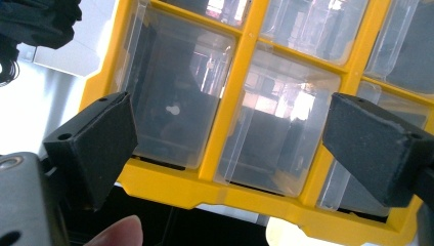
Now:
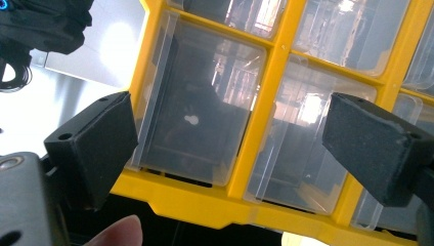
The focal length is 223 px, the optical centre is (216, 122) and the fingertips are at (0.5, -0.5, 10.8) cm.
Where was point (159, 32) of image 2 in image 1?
[130, 18]
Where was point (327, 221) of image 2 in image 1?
[294, 203]
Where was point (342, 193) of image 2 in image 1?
[308, 176]
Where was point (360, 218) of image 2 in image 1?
[325, 200]
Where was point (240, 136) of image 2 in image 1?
[210, 122]
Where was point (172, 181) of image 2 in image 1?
[147, 165]
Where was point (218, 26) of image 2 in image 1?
[189, 14]
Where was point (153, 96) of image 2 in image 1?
[124, 81]
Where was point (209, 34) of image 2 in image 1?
[181, 22]
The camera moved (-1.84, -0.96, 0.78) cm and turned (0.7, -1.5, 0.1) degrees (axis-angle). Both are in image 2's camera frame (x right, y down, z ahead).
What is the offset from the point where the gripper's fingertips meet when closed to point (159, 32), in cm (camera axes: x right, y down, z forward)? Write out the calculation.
Match in image 1: (130, 18)
Lens distortion: small
Without the rotation = (130, 18) rotated by (-0.7, 1.5, -0.1) degrees = (137, 22)
Shift in x = 137 − 159 = -22 px
Pixels from centre = 137 − 216 = -79 px
Depth = (focal length × move right − pixels from centre × move ahead) / shift = (223 × (-1.84) − (-79) × 0.78) / (-22) = (-410.32 − (-61.62)) / (-22) = -348.7 / (-22) = 15.8 cm
Right of the camera = (x − centre x) × depth / focal length = (159 − 216) × 15.8 / 223 = -4.0 cm
Down from the camera = (y − centre y) × depth / focal length = (32 − 122) × 15.8 / 223 = -6.4 cm
From the fingertips = (right, down, depth) − fingertips = (-4.0, -6.4, 15.8) − (0.5, -0.5, 10.8) = (-4.5, -5.9, 5.0) cm
Would closing now pinch that exact spot? no
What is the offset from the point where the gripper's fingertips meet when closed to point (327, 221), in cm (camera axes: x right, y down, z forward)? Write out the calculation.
Match in image 1: (294, 203)
Lens distortion: small
Without the rotation = (294, 203) rotated by (-0.7, 1.5, -0.1) degrees = (301, 207)
Shift in x = 301 − 327 = -26 px
Pixels from centre = 301 − 216 = 85 px
Depth = (focal length × move right − pixels from centre × move ahead) / shift = (223 × (-1.84) − 85 × 0.78) / (-26) = (-410.32 − 66.3) / (-26) = -476.62 / (-26) = 18.3 cm
Right of the camera = (x − centre x) × depth / focal length = (327 − 216) × 18.3 / 223 = 9.1 cm
Down from the camera = (y − centre y) × depth / focal length = (221 − 122) × 18.3 / 223 = 8.1 cm
From the fingertips = (right, down, depth) − fingertips = (9.1, 8.1, 18.3) − (0.5, -0.5, 10.8) = (8.6, 8.6, 7.5) cm
Would closing now pinch that exact spot? no
